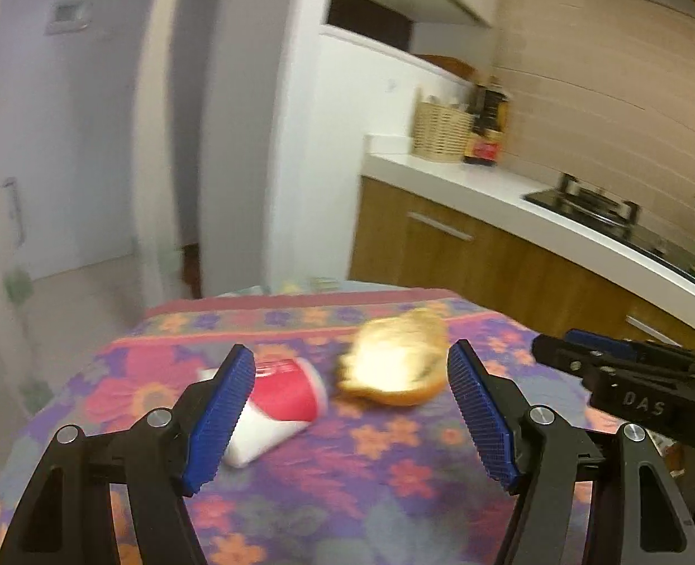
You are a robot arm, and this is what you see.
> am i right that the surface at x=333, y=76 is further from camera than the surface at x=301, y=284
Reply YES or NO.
YES
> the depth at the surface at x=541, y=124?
Roughly 90.6 centimetres.
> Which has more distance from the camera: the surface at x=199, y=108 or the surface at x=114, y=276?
The surface at x=114, y=276 is further.
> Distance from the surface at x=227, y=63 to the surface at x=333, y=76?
roughly 24.9 centimetres
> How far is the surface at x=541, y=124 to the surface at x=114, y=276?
Looks like 204.9 centimetres.
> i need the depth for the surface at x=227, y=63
The surface at x=227, y=63 sits about 59.7 centimetres away.
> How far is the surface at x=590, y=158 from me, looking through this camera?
The depth is 82.5 centimetres.
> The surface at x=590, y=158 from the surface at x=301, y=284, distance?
Straight line: 99.0 centimetres.
